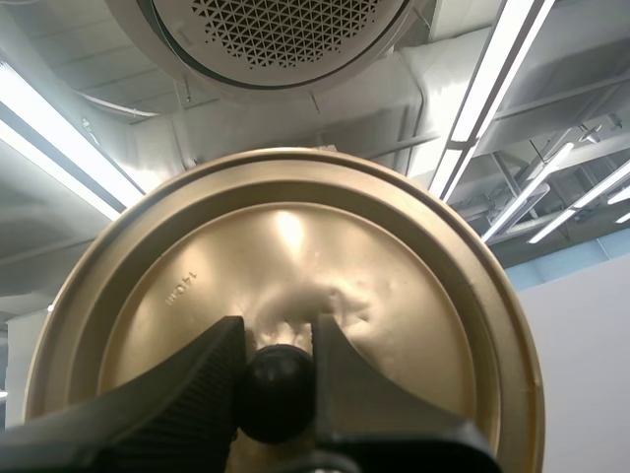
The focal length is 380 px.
i need the depth for the spot at (292, 135)
I need it in cm. Round it.
Answer: 204
What is the true 3D distance from the spot at (292, 135) to the spot at (67, 226)? I need it in cm. Round it.
Answer: 141
How far does the spot at (67, 226) lie from the point of view of this shot? I need it in cm. Round it.
Answer: 219
Tell me how far into the scene the spot at (587, 74) sits, measured from the camera. I need it in cm. Round it.
Answer: 225
Which one is less deep in the scene, the spot at (245, 27) or the spot at (404, 104)?
Answer: spot at (245, 27)
Next, the distance between the spot at (587, 74) and the spot at (245, 27). I need it in cm. Round it.
Answer: 211
distance camera the spot at (4, 233)
I need it in cm. Round it.
Answer: 209
How far does the camera sit from the spot at (230, 110)? I need it in cm. Round it.
Answer: 205
